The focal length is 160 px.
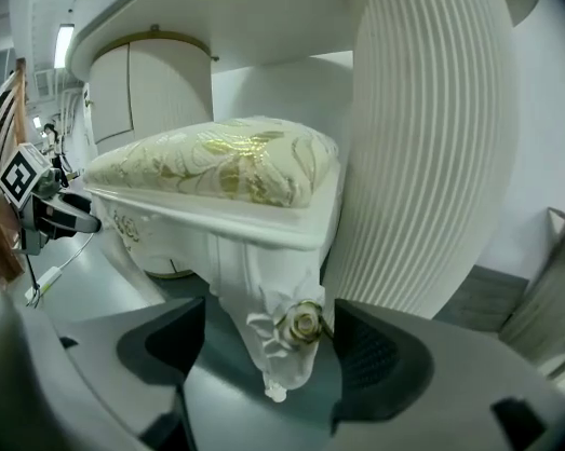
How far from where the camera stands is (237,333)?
369 mm

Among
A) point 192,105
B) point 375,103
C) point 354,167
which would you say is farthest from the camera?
point 192,105

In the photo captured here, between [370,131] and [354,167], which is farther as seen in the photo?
[354,167]

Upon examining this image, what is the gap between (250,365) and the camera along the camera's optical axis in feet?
1.006

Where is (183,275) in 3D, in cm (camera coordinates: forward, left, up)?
(50.7, 35.0, -18.3)

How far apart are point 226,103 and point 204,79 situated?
0.999 ft

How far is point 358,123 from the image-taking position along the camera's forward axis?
225 mm

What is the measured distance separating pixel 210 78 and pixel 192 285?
0.700 m

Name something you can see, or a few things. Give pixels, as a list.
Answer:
- fluted white pedestal [427,130]

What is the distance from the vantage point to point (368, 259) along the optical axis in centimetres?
24.6

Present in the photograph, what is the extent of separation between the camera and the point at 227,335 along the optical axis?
1.197ft

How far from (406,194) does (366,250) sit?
105 mm

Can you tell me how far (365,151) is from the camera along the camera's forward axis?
0.216 metres

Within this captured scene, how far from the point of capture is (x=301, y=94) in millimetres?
521

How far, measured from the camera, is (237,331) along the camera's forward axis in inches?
14.73

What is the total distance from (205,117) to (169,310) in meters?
0.535

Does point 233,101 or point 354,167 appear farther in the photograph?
point 233,101

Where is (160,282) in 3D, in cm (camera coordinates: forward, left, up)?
(48.2, 43.7, -21.1)
